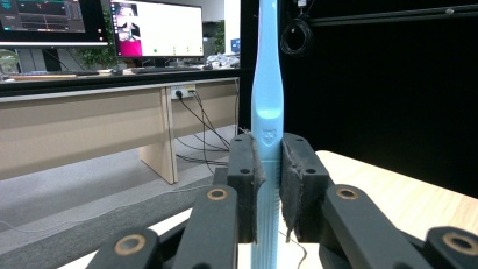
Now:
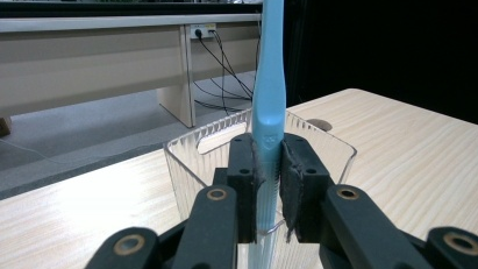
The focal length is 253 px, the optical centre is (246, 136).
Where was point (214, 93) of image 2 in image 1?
[196, 147]
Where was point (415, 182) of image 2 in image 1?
hidden
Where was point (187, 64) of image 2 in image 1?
[168, 122]
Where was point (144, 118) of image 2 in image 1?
[125, 175]
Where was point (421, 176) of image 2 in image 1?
hidden
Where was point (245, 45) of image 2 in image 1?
[225, 102]
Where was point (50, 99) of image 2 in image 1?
[25, 165]
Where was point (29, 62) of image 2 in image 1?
[6, 130]
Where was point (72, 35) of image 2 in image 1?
[54, 102]
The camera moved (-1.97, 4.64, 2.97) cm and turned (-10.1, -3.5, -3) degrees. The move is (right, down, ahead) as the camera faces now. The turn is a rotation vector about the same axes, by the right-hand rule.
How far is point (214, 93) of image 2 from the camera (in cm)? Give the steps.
Same point in image 1: (196, 147)
Lens distortion: small
Without the rotation = (196, 147) rotated by (10.1, 3.5, 3) degrees = (212, 100)
Parallax in y = 100 - 93 = 7 px, too small to triangulate
Depth by eye ~ 193.6 cm
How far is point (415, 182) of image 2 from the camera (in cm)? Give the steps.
Same point in image 1: hidden, so can't triangulate
Depth by eye ~ 31.5 cm
